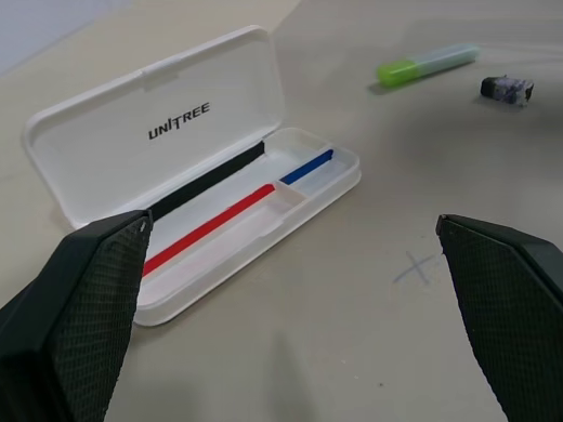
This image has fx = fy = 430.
Quick one: depth of the short light green highlighter marker located at <426, 64>?
Answer:
407 mm
Roughly how much farther back than the spot at pixel <108, 373> is the spot at pixel <276, 225>?
Answer:
194 mm
how far is it the spot at pixel <306, 363> to the short light green highlighter marker located at <426, 64>
Answer:
318 mm
Between the spot at pixel <274, 177> and the spot at pixel <306, 363>, what's closest to the camera?
Answer:
The spot at pixel <306, 363>
how far away is the spot at pixel <228, 247> from the camera in this shot
Answer:
277 mm
How far into the scene is the spot at pixel <383, 311>, counting from the camera?
Answer:
226 mm
From the camera, how far is the spot at pixel <429, 81>?
Answer:
409 mm
